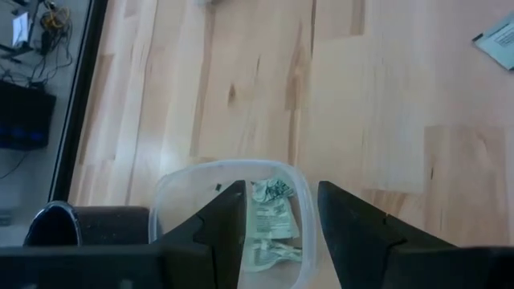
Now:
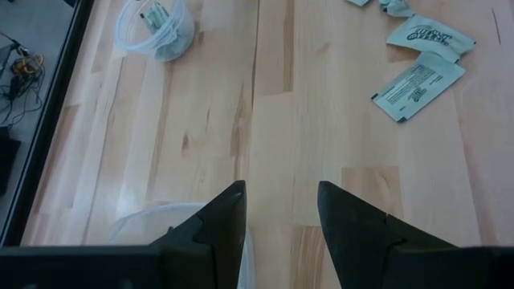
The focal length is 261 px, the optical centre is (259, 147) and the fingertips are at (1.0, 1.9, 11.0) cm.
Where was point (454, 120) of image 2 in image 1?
out of view
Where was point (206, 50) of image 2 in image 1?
out of view
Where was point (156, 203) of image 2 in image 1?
[202, 159]
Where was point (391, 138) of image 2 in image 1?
[497, 91]
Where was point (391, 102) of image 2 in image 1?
[502, 44]
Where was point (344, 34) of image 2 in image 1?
out of view
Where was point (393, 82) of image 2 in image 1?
[508, 17]
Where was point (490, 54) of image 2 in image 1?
out of view
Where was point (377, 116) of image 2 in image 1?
[479, 63]
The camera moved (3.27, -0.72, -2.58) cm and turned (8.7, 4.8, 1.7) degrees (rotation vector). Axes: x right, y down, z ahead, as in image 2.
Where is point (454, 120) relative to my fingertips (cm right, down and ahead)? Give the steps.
Match in image 1: out of view, so can't triangulate
Depth by eye ≈ 19.4 cm
Right of the camera ≈ 14.7 cm
Down from the camera ≈ -2.0 cm
From the fingertips = (right, down, depth) - fingertips = (14.7, -2.0, 19.4) - (1.0, 1.9, 11.0) = (13.7, -3.9, 8.4) cm
Between the fingers? no
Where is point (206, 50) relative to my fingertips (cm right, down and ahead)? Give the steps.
Match in image 1: out of view, so can't triangulate
Depth by eye ≈ 32.7 cm
Right of the camera = (x - centre x) * depth / focal length = (206 - 259) * 32.7 / 261 = -6.6 cm
Down from the camera = (y - centre y) * depth / focal length = (50 - 147) * 32.7 / 261 = -12.2 cm
From the fingertips = (right, down, depth) - fingertips = (-6.6, -12.2, 32.7) - (1.0, 1.9, 11.0) = (-7.6, -14.1, 21.7) cm
Between the fingers? no
